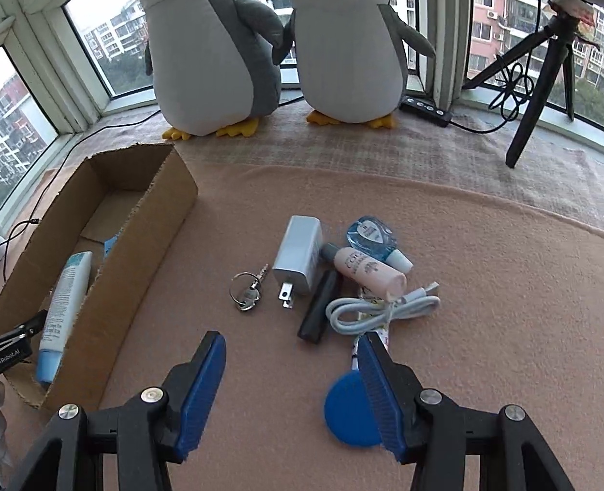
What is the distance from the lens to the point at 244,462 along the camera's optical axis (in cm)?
15.4

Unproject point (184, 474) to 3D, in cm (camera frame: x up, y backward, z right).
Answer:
(-15.8, -15.1, -8.1)

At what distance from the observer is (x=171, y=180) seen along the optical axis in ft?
0.803

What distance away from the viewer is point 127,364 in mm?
204

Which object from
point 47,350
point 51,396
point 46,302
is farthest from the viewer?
point 46,302

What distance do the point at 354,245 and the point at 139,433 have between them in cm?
19.1

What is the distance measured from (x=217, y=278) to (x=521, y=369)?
0.247 metres

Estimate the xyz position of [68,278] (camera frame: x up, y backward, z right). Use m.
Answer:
(-0.029, -0.225, -0.227)

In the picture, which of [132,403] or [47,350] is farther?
[47,350]

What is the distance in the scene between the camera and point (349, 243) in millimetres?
228

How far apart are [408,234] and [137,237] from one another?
0.219 metres

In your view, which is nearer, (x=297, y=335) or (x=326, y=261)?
(x=297, y=335)

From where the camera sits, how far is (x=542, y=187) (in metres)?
0.243

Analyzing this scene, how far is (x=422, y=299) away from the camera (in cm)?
17.7

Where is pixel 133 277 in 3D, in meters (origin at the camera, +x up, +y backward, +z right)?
(-0.025, -0.217, -0.138)

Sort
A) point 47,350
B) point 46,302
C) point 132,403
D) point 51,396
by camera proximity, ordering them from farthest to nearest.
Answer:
point 46,302, point 47,350, point 51,396, point 132,403

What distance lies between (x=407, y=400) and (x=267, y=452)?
13.3 centimetres

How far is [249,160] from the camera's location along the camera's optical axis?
0.322 metres

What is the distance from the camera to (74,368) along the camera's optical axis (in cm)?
15.5

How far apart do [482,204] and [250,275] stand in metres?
0.217

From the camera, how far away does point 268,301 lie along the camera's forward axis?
220mm

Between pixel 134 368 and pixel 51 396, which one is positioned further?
pixel 134 368

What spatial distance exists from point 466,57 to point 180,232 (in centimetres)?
39.6
